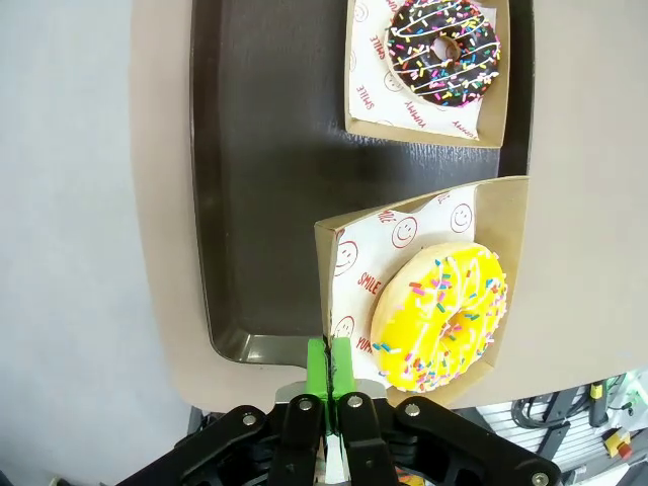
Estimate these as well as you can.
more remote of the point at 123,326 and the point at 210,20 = the point at 123,326
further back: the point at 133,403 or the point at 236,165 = the point at 133,403
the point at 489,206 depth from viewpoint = 190 mm
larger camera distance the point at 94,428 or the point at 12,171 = the point at 94,428
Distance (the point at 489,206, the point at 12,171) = 1633 mm
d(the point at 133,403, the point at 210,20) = 1684 mm
